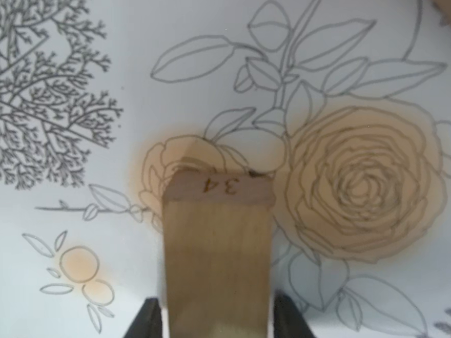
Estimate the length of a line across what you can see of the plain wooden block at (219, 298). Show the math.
Physical size: about 2.4 cm
Endpoints: (167, 297), (269, 300)
Apparent size = sqrt((269 - 167)^2 + (300 - 297)^2) = 102 px
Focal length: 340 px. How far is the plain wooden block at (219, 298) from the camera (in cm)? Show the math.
Distance from the camera = focal length * physical size / apparent size = 340 * 2.4 / 102 = 8.0 cm
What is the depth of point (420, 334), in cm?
9.3
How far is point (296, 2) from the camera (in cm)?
7.5
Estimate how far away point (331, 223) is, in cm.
8.8
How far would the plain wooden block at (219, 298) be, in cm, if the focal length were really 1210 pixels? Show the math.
Distance from the camera = focal length * physical size / apparent size = 1210 * 2.4 / 102 = 28.5 cm
